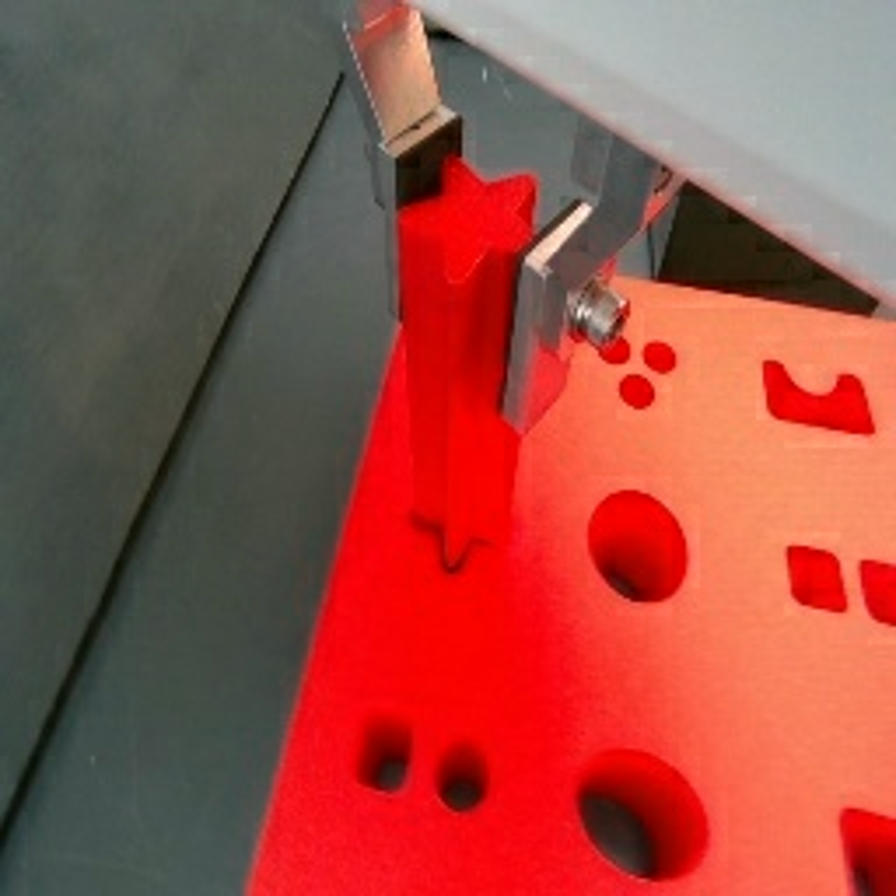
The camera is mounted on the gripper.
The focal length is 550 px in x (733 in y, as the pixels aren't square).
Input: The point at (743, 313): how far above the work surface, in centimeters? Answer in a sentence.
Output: Relative to the work surface, the height of the point at (743, 313) is 4.6 centimetres.
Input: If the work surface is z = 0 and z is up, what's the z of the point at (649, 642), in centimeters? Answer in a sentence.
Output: The point at (649, 642) is 4.7 centimetres above the work surface.
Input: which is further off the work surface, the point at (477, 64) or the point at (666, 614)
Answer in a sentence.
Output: Of the point at (477, 64) and the point at (666, 614), the point at (666, 614) is higher.
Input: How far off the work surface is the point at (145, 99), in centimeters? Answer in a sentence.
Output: The point at (145, 99) is 8.2 centimetres above the work surface.
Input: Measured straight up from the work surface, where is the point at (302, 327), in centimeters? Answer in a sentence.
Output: The point at (302, 327) is 0.0 centimetres above the work surface.
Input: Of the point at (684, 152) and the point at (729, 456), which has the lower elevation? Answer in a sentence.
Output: The one that's lower is the point at (729, 456).
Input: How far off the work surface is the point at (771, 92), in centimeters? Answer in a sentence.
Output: Relative to the work surface, the height of the point at (771, 92) is 19.2 centimetres.
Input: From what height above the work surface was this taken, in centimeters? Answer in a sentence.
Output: The camera is 22.5 centimetres above the work surface.
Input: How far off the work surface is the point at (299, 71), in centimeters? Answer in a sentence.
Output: Relative to the work surface, the height of the point at (299, 71) is 2.5 centimetres.
